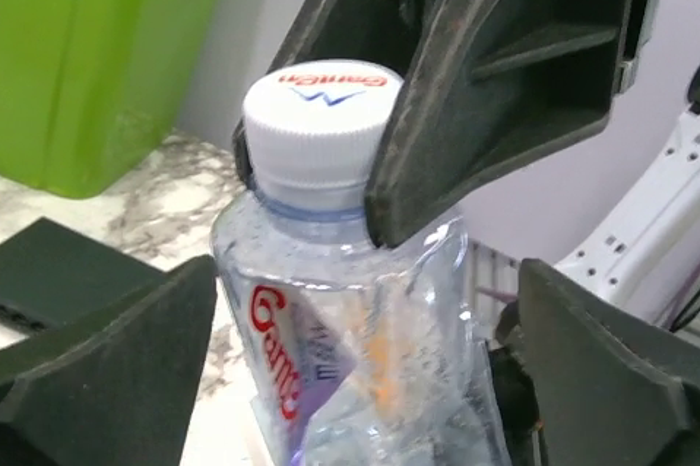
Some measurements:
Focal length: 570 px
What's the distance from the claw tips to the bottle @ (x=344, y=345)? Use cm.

3.4 cm.

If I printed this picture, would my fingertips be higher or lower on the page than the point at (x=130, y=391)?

Higher.

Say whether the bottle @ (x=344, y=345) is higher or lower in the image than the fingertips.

Lower.

